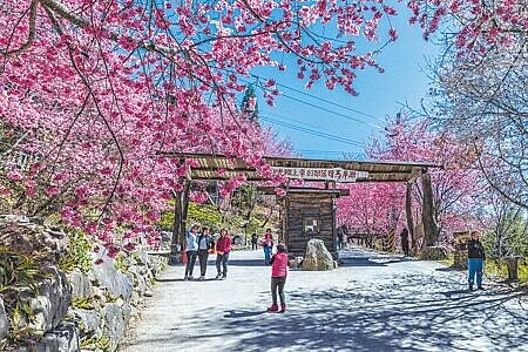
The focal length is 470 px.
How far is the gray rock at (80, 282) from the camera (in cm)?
519.9
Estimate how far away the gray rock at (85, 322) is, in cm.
491.4
